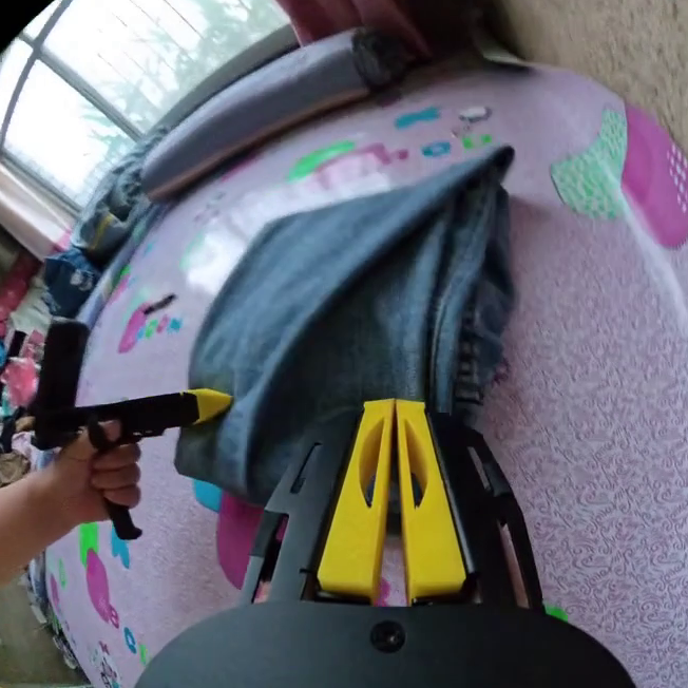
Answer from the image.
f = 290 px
Estimate the camera's range to the spot at [559, 317]. 21.1 centimetres
Answer this for the image: the spot at [248, 211] closer to the camera than the spot at [560, 491]? Reply YES or NO. NO
Quick one: depth of the spot at [549, 382]? 18.8 centimetres
What depth would a depth sensor at the camera report for the spot at [461, 528]? 5.9 centimetres
Looking at this photo, what's the depth of the spot at [527, 357]? 20.7 centimetres
What's the camera depth reading for the spot at [630, 244]? 21.4 centimetres
I want to know how far the spot at [248, 211] is from the spot at [559, 317]. 65.0 centimetres
Please determine how far apart the spot at [549, 382] and the spot at [461, 528] are. 18.2 centimetres
